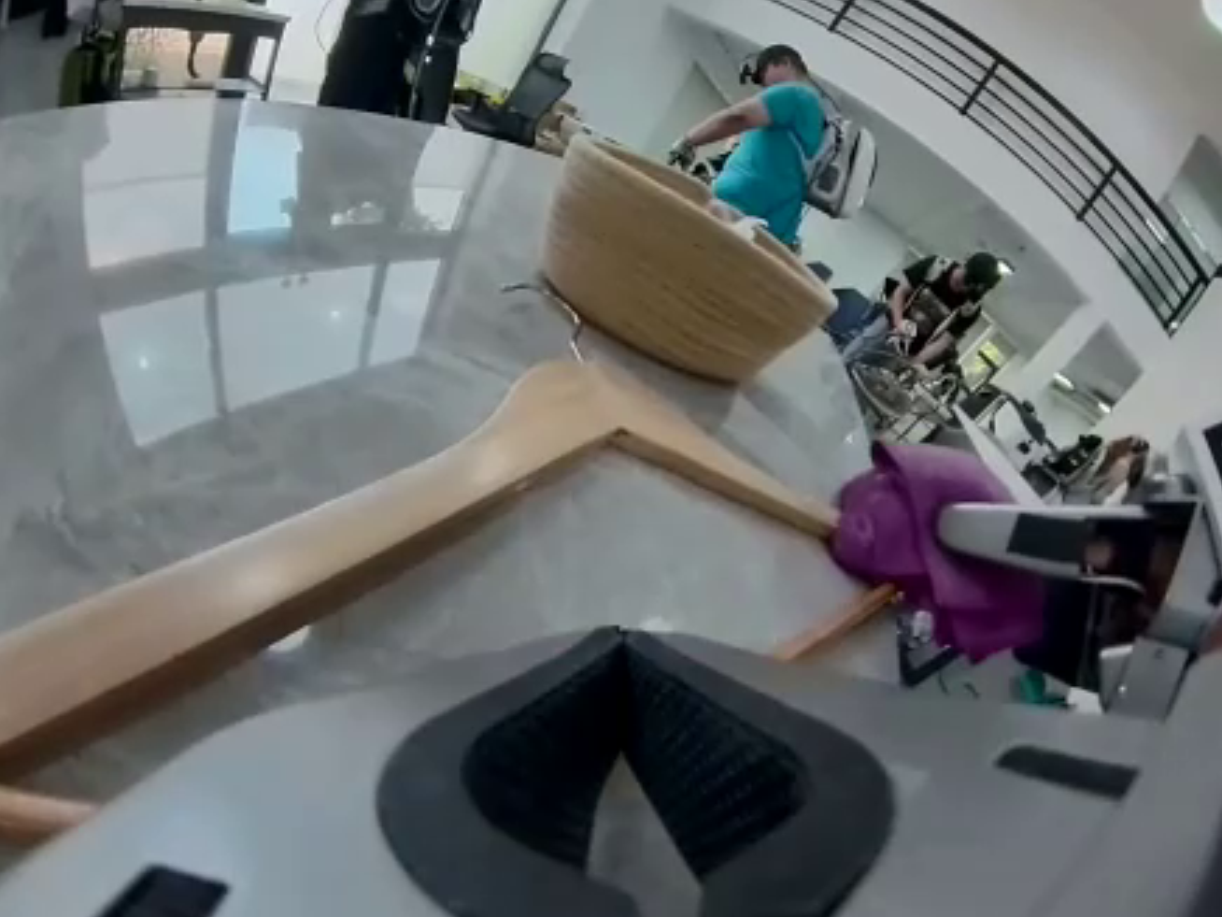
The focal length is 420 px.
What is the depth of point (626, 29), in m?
3.427
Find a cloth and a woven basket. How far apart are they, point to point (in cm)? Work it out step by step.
Cloth: at (926, 534), depth ≈ 19.4 cm
Woven basket: at (674, 270), depth ≈ 22.7 cm
Difference in the image plane ≈ 19.7 cm
Depth difference = 22.7 − 19.4 = 3.3 cm
Straight-line distance = √(difference in the image plane² + depth difference²) = √(19.7² + 3.3²) = 20.0 cm
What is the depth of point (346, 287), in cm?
16.9
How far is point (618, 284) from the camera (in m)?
0.240
